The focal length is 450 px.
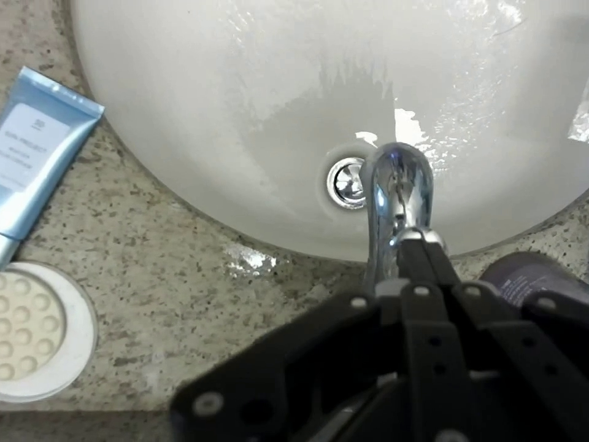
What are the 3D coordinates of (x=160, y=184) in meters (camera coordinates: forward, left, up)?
(0.304, 0.087, 0.024)

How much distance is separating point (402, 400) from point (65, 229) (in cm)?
27.5

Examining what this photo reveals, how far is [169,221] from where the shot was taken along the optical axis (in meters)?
0.302

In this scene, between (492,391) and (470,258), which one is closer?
(492,391)

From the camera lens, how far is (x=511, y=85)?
0.994 ft

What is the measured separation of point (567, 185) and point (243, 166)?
0.755ft

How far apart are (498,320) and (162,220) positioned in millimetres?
240

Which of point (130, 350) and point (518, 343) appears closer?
point (518, 343)

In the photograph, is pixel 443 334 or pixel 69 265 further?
pixel 69 265

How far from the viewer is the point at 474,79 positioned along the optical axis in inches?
11.92

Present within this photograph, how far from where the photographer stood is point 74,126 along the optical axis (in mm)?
290

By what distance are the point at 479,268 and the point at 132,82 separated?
266 mm

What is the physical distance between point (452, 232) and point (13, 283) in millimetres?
285

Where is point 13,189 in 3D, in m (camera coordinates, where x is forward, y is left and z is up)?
(0.283, 0.165, 0.019)

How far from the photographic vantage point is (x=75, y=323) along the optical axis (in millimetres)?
300

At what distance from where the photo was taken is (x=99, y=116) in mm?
294

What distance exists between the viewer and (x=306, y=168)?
12.10 inches

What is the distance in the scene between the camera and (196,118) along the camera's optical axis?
0.308 meters

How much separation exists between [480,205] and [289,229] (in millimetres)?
136

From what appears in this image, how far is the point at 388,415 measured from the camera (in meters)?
0.084

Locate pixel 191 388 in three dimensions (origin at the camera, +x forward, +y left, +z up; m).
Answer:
(0.093, 0.020, -0.034)
